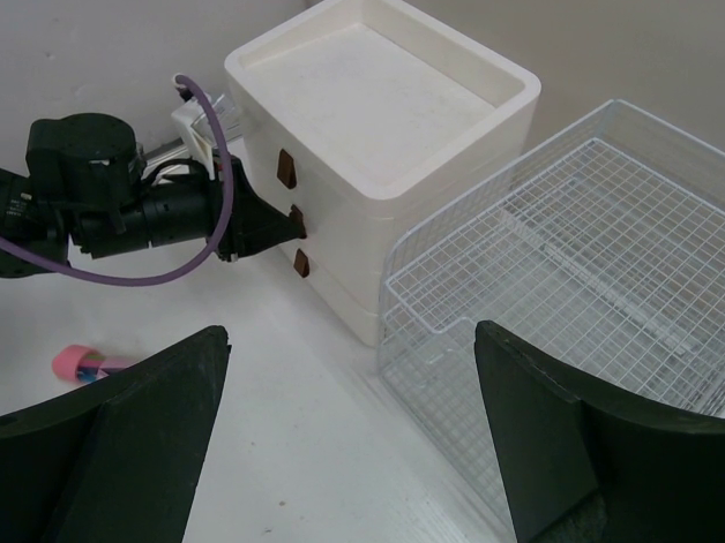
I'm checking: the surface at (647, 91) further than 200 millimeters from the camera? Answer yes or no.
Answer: Yes.
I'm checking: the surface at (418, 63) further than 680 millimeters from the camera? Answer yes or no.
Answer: No.
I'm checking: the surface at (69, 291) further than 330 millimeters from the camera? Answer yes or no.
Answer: Yes.
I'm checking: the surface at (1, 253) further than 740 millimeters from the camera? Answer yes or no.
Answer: No.
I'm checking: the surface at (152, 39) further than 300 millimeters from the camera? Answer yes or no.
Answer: Yes.
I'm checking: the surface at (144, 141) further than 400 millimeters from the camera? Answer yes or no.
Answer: Yes.
